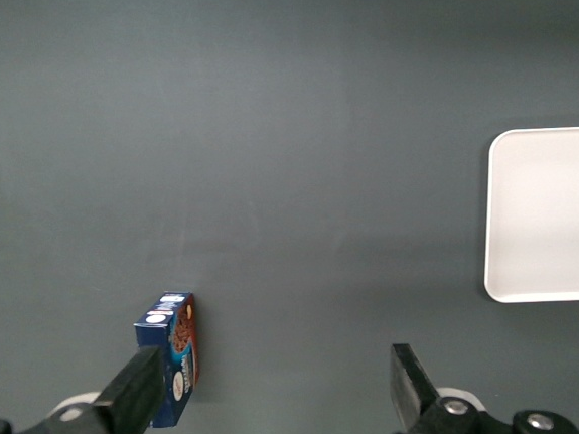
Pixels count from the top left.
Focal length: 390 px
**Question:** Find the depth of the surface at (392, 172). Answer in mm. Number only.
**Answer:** 574

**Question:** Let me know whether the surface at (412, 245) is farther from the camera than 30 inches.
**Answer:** no

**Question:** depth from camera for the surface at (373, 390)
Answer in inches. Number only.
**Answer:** 25.0

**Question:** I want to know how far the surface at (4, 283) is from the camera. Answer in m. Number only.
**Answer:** 0.632

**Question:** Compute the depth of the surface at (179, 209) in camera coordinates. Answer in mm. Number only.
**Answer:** 599

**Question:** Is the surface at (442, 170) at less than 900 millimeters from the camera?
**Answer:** yes

